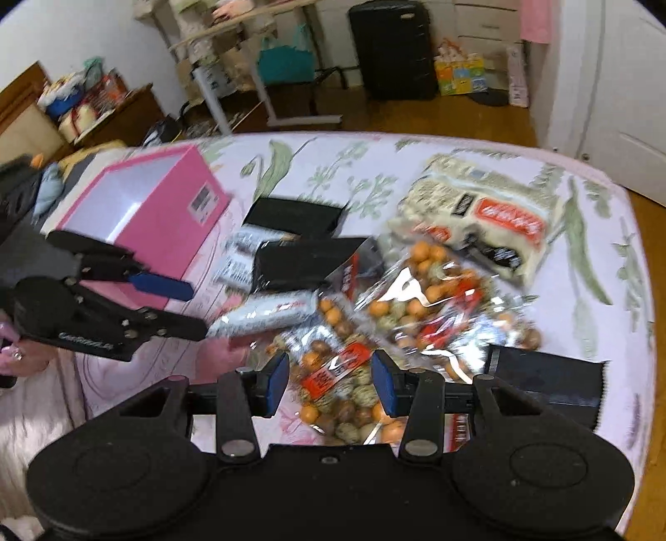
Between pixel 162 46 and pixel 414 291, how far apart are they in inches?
86.04

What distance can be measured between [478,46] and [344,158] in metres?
1.43

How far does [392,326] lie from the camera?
9.69 inches

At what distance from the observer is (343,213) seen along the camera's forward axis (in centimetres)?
35.7

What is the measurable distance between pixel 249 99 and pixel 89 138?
90.9cm

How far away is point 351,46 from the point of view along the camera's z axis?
4.200 ft

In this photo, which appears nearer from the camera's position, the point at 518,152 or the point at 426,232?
the point at 426,232

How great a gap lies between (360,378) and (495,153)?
35.7cm

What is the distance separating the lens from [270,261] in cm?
29.2

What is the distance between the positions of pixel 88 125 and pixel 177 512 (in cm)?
167.4

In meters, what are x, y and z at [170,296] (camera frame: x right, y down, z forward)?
(-0.134, 0.006, 0.241)

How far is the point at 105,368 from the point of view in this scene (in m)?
0.32

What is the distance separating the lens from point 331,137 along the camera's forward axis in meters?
0.47

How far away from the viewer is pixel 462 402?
86 mm

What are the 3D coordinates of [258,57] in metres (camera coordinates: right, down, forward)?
(-0.331, -1.111, 1.158)

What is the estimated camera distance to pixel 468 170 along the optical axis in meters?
0.30

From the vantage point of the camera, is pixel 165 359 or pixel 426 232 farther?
pixel 165 359

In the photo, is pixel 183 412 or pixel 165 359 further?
pixel 165 359

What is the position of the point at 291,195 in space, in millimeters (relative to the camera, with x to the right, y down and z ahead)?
(-47, -125, 400)

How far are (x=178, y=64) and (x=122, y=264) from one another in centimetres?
198.8

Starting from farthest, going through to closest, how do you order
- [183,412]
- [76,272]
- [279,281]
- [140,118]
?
[140,118], [279,281], [76,272], [183,412]

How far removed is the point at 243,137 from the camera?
1.865 feet

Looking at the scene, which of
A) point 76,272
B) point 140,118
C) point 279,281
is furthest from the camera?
point 140,118
